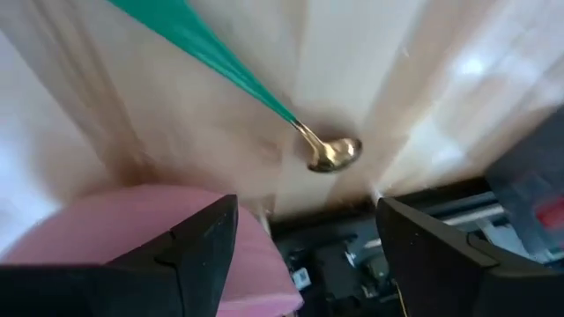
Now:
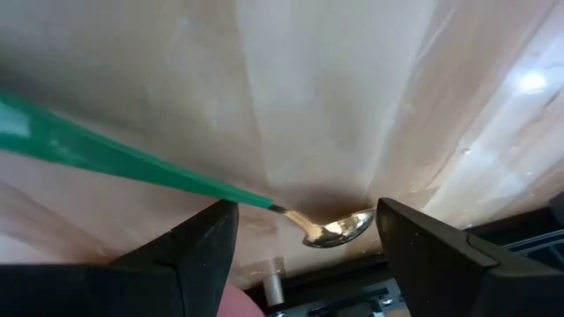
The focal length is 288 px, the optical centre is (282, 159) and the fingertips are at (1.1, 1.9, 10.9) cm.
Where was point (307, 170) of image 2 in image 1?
[324, 94]
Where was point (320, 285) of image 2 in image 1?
[299, 226]
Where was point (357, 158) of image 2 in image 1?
[361, 91]
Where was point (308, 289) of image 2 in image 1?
[292, 231]
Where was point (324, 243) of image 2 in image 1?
[321, 166]
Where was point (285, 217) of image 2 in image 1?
[297, 136]
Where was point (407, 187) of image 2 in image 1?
[388, 131]
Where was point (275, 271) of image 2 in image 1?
[264, 213]
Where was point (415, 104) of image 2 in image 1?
[409, 50]
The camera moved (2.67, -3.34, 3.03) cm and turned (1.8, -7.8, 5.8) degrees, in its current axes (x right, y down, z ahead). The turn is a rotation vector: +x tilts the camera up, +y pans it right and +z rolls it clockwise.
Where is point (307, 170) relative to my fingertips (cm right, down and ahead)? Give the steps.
Match in image 1: (324, 94)
Lens distortion: small
With the camera's turn undone = (324, 94) rotated by (-1.8, 7.8, -5.8) degrees = (358, 96)
Parallax in y = 96 − 170 = -74 px
Pixels from centre = 96 − 159 = -63 px
Depth = (focal length × move down − pixels from centre × move ahead) ÷ parallax = (288 × (-3.34) − (-63) × 3.03) ÷ (-74) = (-961.92 − (-190.89)) ÷ (-74) = -771.03 ÷ (-74) = 10.4 cm
Right of the camera = (x − centre x) × depth ÷ focal length = (307 − 282) × 10.4 ÷ 288 = 0.9 cm
Down from the camera = (y − centre y) × depth ÷ focal length = (170 − 159) × 10.4 ÷ 288 = 0.4 cm
From the fingertips = (right, down, depth) − fingertips = (0.9, 0.4, 10.4) − (1.1, 1.9, 10.9) = (-0.2, -1.5, -0.5) cm
Between the fingers? maybe
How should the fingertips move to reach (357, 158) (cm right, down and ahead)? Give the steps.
Match in image 1: (361, 91)
Lens distortion: small
With the camera's turn undone = (361, 91) rotated by (-1.8, 7.8, -5.8) degrees = (397, 88)
Parallax in y = 88 − 158 = -70 px
Pixels from centre = 88 − 159 = -71 px
Depth = (focal length × move down − pixels from centre × move ahead) ÷ parallax = (288 × (-3.34) − (-71) × 3.03) ÷ (-70) = (-961.92 − (-215.13)) ÷ (-70) = -746.79 ÷ (-70) = 10.7 cm
Right of the camera = (x − centre x) × depth ÷ focal length = (357 − 282) × 10.7 ÷ 288 = 2.8 cm
Down from the camera = (y − centre y) × depth ÷ focal length = (158 − 159) × 10.7 ÷ 288 = 0.0 cm
From the fingertips = (right, down, depth) − fingertips = (2.8, 0.0, 10.7) − (1.1, 1.9, 10.9) = (1.7, -1.9, -0.2) cm
Between the fingers? no
